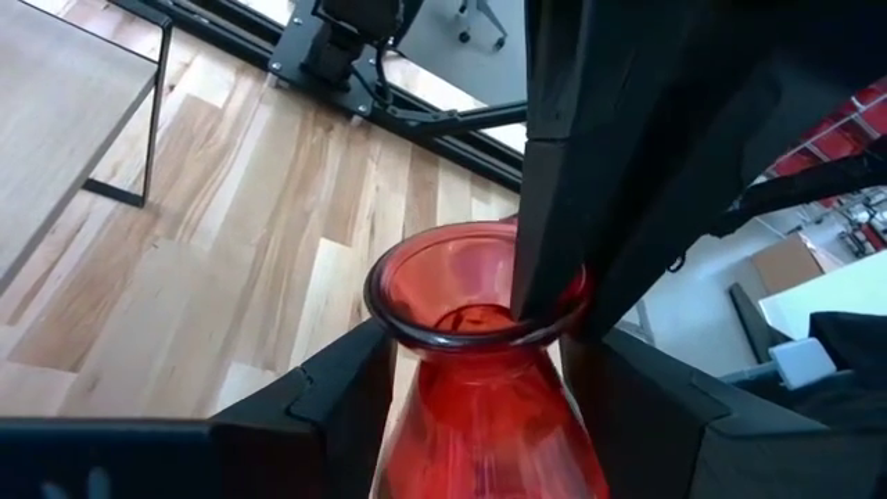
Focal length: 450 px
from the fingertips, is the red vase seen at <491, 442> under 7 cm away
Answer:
Yes.
